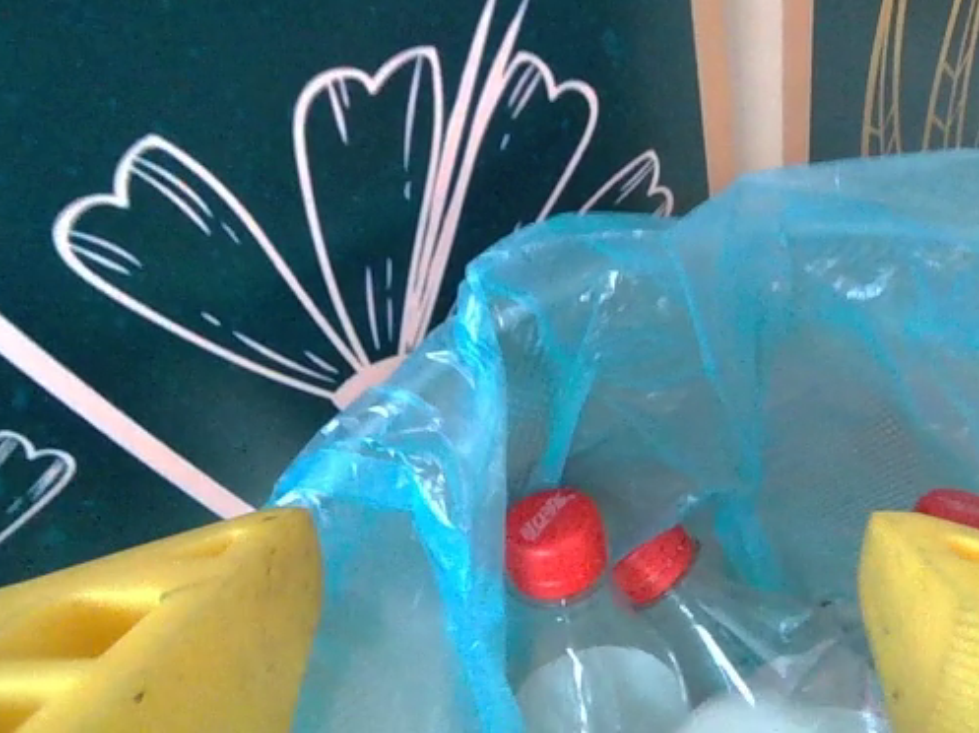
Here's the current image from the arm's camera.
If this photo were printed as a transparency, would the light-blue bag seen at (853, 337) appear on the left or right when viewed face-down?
Left.
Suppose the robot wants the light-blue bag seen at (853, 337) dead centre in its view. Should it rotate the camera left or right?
Right.
